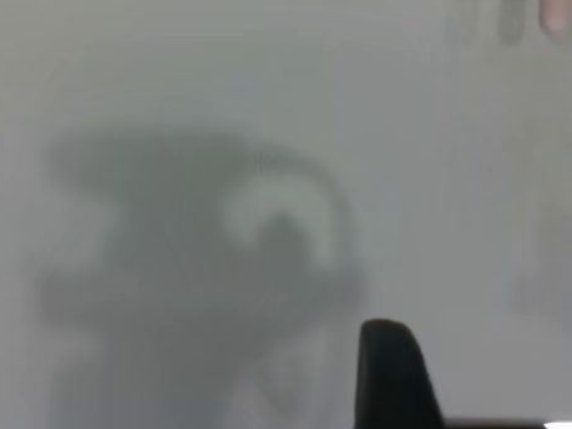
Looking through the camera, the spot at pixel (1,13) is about 388 mm away.
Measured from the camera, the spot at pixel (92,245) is 393 mm away.
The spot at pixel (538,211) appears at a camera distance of 413 mm.
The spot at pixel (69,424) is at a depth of 392 mm.
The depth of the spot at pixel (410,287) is 408 mm.
